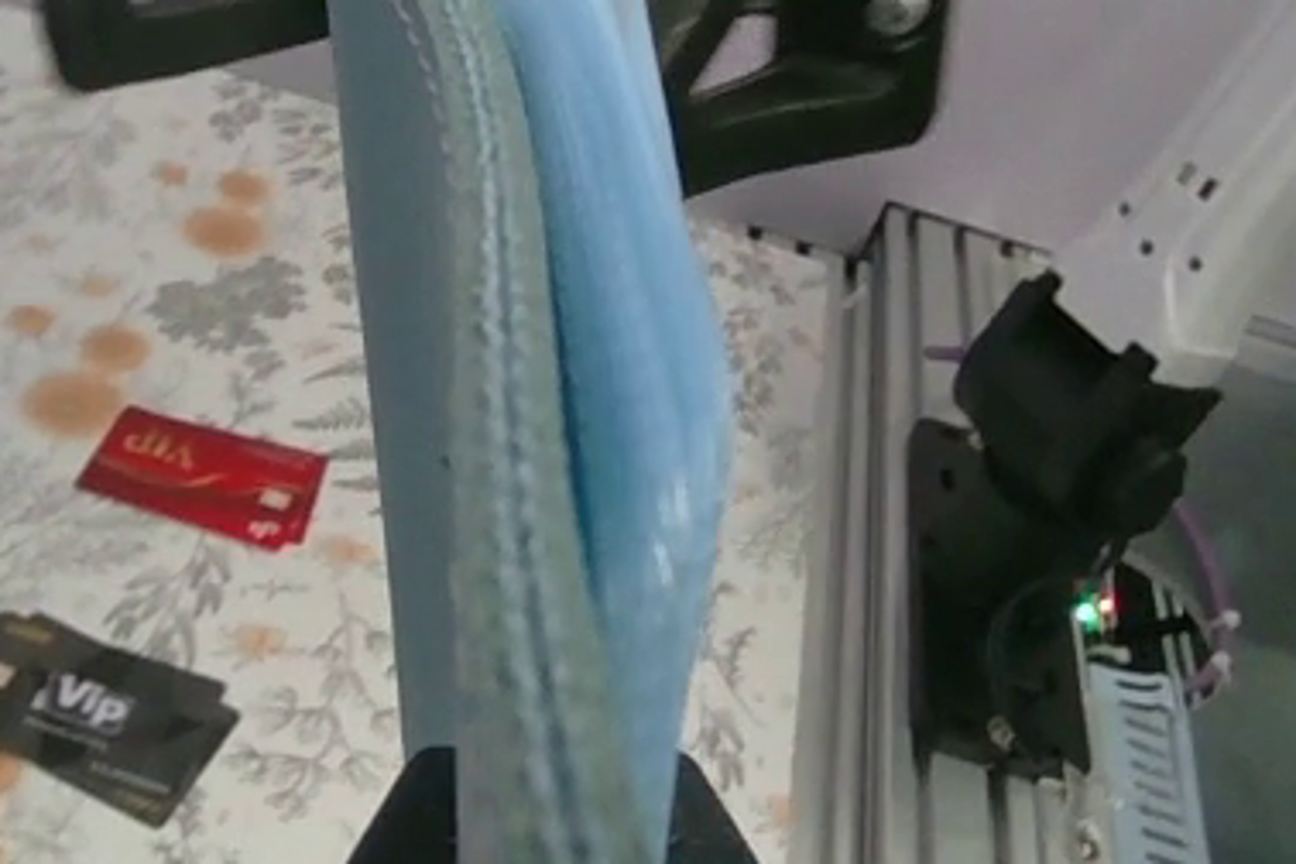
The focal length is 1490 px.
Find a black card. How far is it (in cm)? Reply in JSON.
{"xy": [66, 701], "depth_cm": 50.4}
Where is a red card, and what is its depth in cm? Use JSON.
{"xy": [238, 485], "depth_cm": 60.4}
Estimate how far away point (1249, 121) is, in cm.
50.4
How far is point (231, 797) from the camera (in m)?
0.49
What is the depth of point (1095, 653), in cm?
64.0
